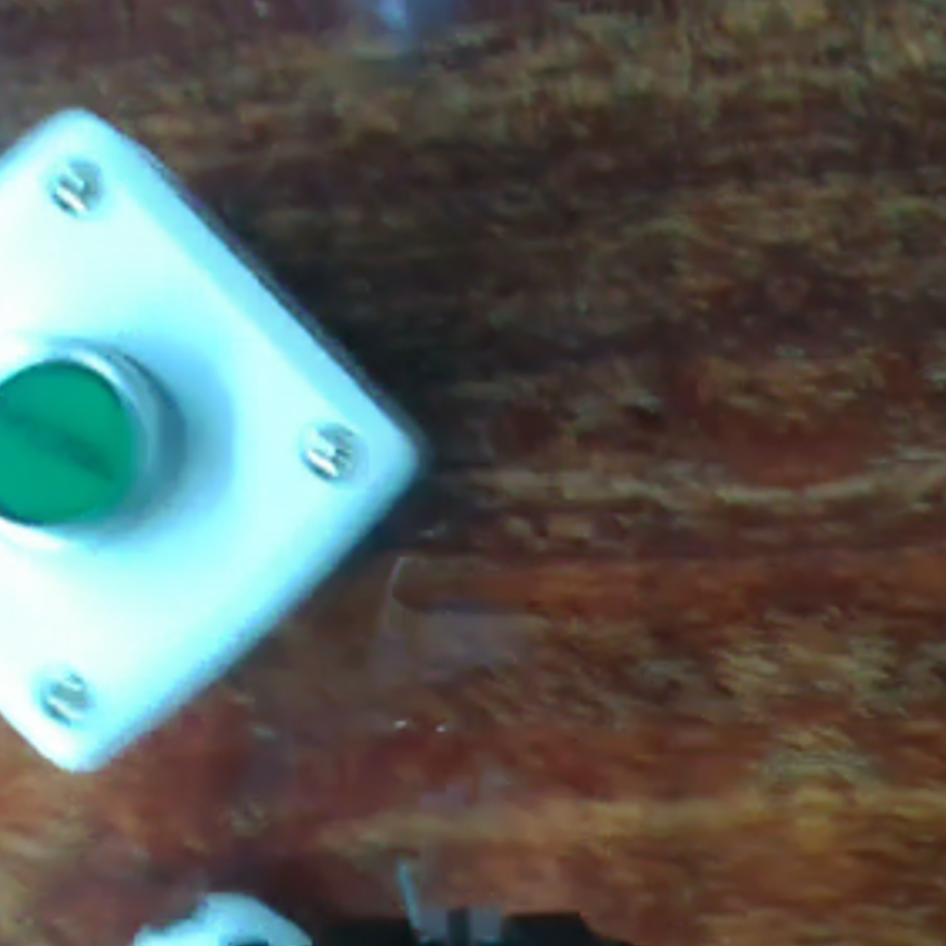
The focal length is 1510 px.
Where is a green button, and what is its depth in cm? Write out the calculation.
Position in the image: (51, 434)
Opposite edges: (55, 363), (55, 524)
Span in the image = 524 - 363 = 161 px
Actual span ≈ 2.2 cm
Distance = focal length × actual span / span in the image = 1510 × 2.2 / 161 = 20.6 cm
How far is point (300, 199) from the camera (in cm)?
28.7
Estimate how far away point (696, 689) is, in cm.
29.0
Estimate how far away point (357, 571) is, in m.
0.29
